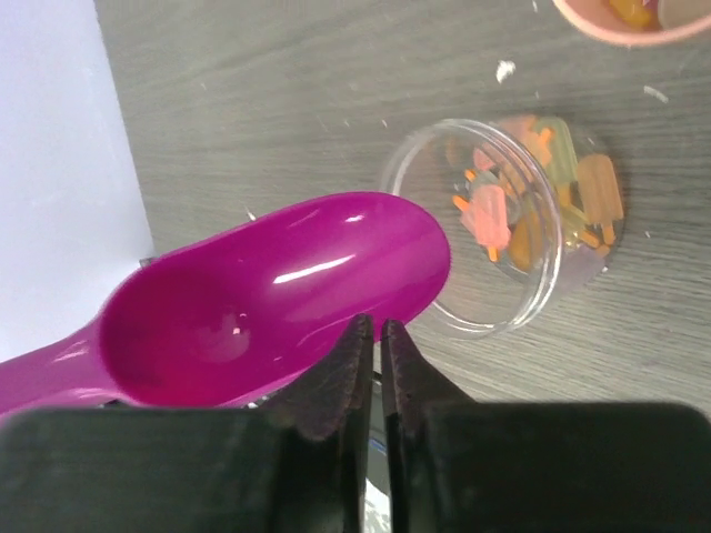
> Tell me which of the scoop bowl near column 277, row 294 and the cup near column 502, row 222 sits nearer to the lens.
Of the cup near column 502, row 222 and the scoop bowl near column 277, row 294, the one nearer the lens is the scoop bowl.
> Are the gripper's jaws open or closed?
The gripper looks closed, with its fingertips nearly touching.
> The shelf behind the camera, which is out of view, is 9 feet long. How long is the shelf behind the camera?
9 feet
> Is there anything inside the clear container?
Yes, it holds small colourful pieces.
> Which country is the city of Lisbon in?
Portugal
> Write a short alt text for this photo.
Magenta scoop beside a clear jar
